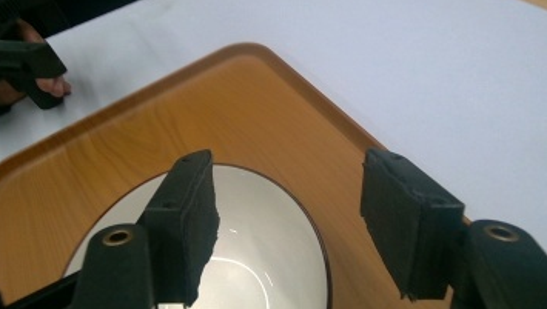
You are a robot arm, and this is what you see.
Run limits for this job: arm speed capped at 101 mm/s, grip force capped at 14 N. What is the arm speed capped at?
101 mm/s
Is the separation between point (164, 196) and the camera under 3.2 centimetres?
No.
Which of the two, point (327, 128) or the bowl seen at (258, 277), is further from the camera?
Point (327, 128).
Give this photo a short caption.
Gripper over a round dish on a wood-look tray
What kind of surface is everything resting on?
A white tabletop
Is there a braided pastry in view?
No, there is no braided pastry in view.
